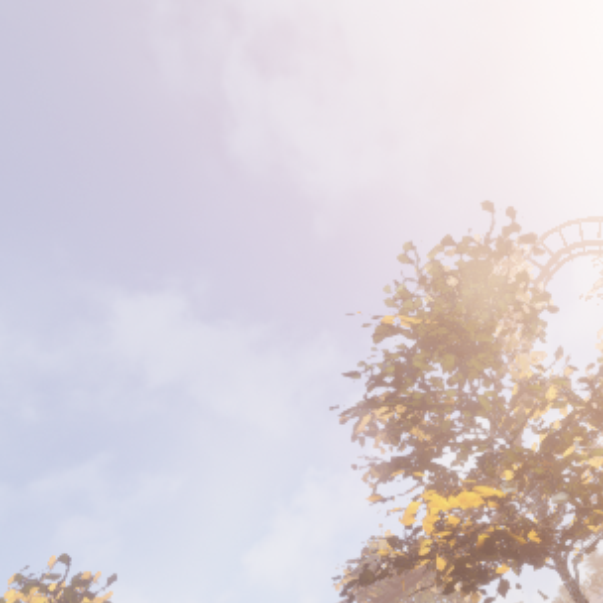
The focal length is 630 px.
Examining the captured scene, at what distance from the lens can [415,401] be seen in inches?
722

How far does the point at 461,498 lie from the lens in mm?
15017

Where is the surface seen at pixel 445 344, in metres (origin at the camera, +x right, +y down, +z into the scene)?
(4.63, 1.41, 19.22)

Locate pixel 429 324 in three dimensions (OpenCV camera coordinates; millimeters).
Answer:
(3763, 721, 17580)

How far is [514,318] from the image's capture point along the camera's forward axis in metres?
19.9

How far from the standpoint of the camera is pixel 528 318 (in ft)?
64.8

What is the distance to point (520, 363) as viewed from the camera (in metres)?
19.3

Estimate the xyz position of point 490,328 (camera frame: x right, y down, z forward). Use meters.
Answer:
(5.60, 0.84, 17.64)

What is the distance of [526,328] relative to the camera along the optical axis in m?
19.1

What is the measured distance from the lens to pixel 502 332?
19.4 m

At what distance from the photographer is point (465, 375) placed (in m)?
18.1

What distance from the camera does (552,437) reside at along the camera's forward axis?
627 inches
